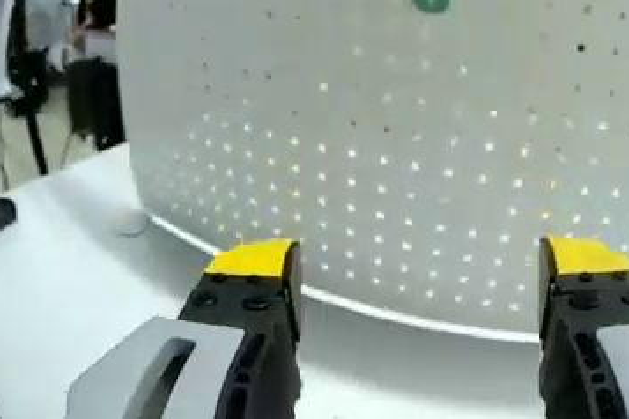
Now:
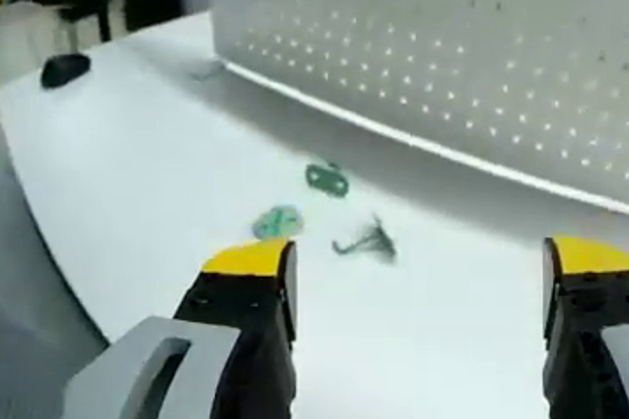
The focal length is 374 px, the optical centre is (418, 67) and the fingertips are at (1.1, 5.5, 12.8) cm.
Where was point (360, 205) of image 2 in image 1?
[319, 404]
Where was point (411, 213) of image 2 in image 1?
[379, 403]
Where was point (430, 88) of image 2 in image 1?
[380, 240]
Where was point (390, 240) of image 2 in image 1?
out of view
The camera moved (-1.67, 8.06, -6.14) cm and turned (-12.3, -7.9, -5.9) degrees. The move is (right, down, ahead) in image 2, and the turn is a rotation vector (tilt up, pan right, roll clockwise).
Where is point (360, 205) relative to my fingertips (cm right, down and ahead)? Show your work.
Same point in image 1: (319, 404)
Lens distortion: too large to triangulate
Depth: about 32.1 cm
Right of the camera: about -5.3 cm
Down from the camera: about 12.5 cm
Offset = (right, down, depth) - fingertips = (-5.3, 12.5, 32.1) - (1.1, 5.5, 12.8) = (-6.4, 7.0, 19.3) cm
Between the fingers? no
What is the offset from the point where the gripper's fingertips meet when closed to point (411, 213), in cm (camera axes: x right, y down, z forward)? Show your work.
Same point in image 1: (379, 403)
Lens distortion: too large to triangulate
Depth: about 32.0 cm
Right of the camera: about -0.7 cm
Down from the camera: about 13.2 cm
Offset = (right, down, depth) - fingertips = (-0.7, 13.2, 32.0) - (1.1, 5.5, 12.8) = (-1.8, 7.7, 19.2) cm
Between the fingers? no
